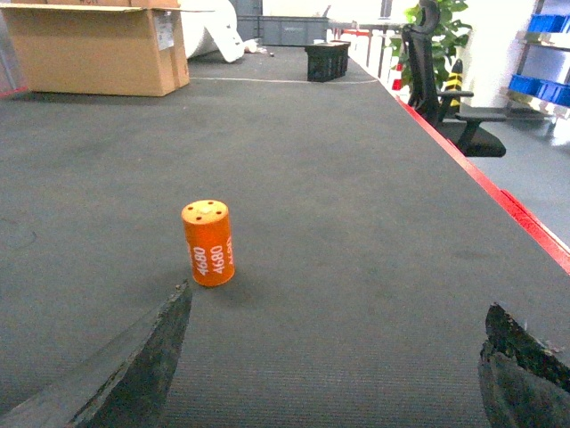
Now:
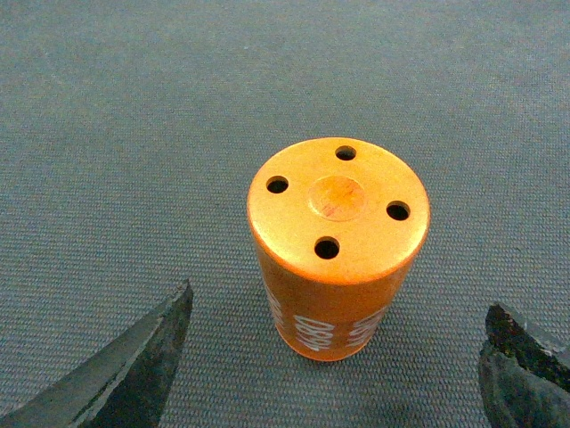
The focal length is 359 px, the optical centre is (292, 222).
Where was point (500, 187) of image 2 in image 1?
[295, 237]
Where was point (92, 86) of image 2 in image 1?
[121, 199]
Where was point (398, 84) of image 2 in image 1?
[267, 201]
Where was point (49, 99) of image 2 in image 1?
[100, 204]
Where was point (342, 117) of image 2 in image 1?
[237, 213]
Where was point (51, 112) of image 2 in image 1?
[100, 209]
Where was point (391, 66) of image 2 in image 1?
[267, 194]
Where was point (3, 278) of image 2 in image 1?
[80, 264]
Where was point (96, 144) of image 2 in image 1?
[122, 221]
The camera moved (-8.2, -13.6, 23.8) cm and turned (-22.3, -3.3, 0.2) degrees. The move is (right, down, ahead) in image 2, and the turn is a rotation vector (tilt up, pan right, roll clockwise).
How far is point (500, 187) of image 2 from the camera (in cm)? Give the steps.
Same point in image 1: (295, 237)
Lens distortion: small
With the camera's turn undone = (295, 237) rotated by (22.3, 3.3, -0.2) degrees = (317, 92)
Disparity in x = 317 - 500 = -183 px
Pixels from centre = 317 - 292 = 25 px
Depth = (focal length · move right - pixels from centre · move ahead) / disparity = (359 · (-8.2) - 25 · 23.8) / (-183) = (-2943.8 - 595) / (-183) = -3538.8 / (-183) = 19.3 cm
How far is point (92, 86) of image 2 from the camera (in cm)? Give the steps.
Same point in image 1: (121, 199)
Lens distortion: small
With the camera's turn undone = (121, 199) rotated by (22.3, 3.3, -0.2) degrees = (129, 51)
Disparity in x = 129 - 92 = 37 px
Pixels from centre = 129 - 292 = -163 px
Depth = (focal length · move right - pixels from centre · move ahead) / disparity = (359 · (-8.2) - (-163) · 23.8) / 37 = (-2943.8 - (-3879.4)) / 37 = 935.6 / 37 = 25.3 cm
